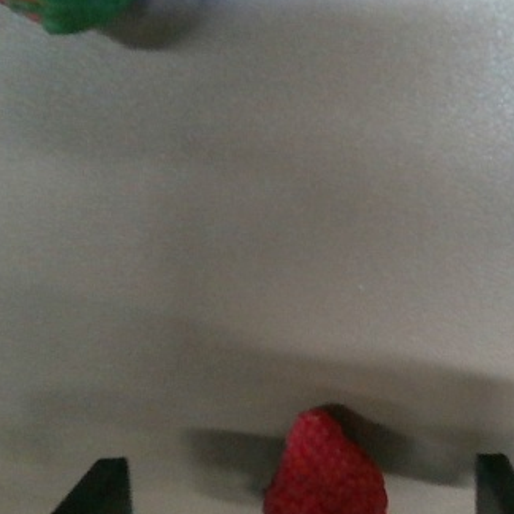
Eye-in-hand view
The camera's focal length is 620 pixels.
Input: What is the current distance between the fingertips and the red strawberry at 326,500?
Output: 0.023 m
